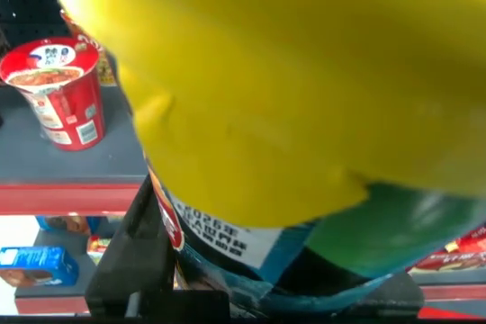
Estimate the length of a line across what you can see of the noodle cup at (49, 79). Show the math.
Real size ≈ 11.8 cm
Edge pixels: (46, 39), (55, 144)
Size in the image = sqrt((55 - 46)^2 + (144 - 39)^2) = 105 px
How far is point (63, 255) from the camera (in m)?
0.60
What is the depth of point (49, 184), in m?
0.34
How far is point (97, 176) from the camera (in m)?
0.34
